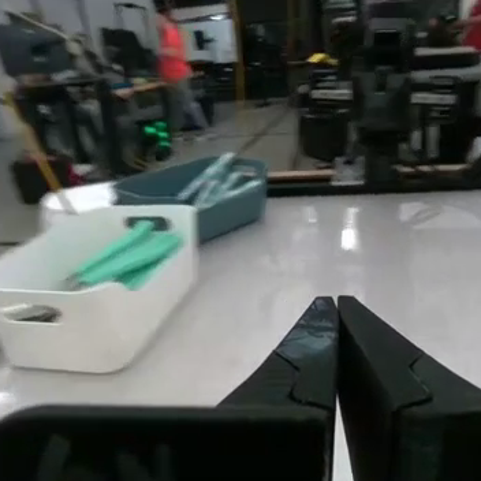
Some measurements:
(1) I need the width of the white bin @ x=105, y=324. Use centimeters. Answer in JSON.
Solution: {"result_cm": 20.2}
